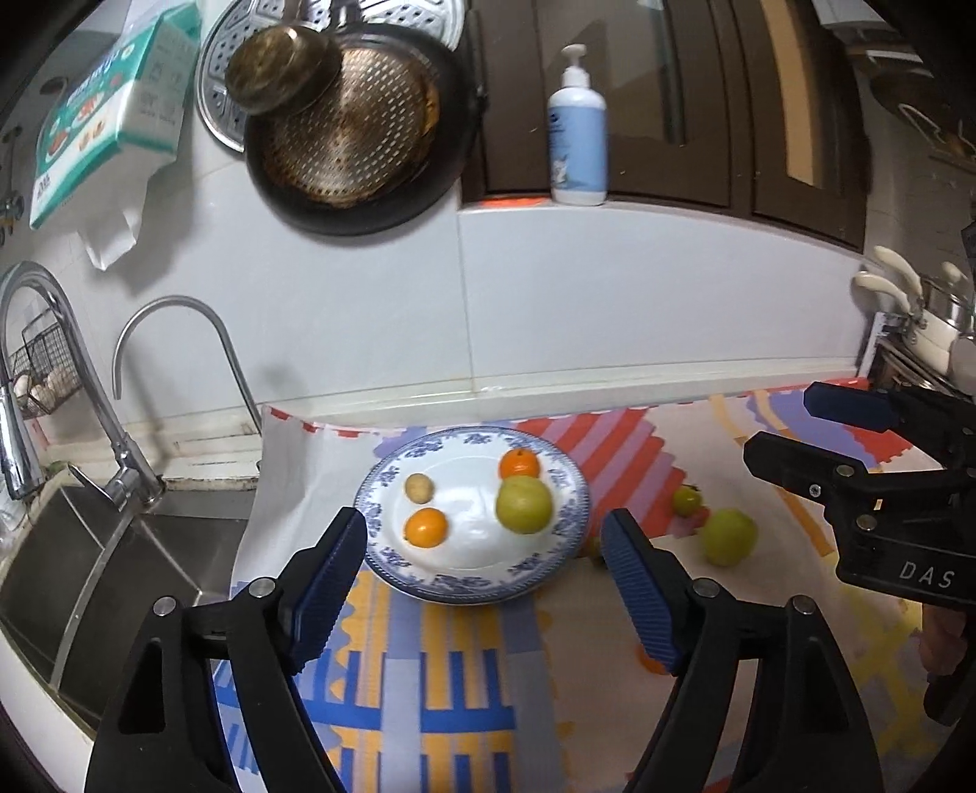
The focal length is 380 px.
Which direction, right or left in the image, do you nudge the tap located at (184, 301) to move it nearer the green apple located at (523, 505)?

Right.

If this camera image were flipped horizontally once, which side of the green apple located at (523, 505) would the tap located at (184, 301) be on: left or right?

Right.

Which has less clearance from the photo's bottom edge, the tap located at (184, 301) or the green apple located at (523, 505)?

The green apple.

